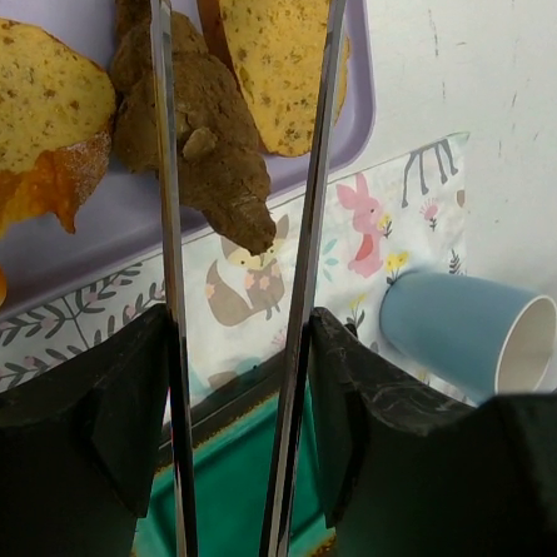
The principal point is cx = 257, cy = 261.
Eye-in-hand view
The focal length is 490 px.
- how far is the blue cup from the camera along each axis (x right, y forward, z up)? give three numbers in cm.
= (14.3, 31.4, -4.5)
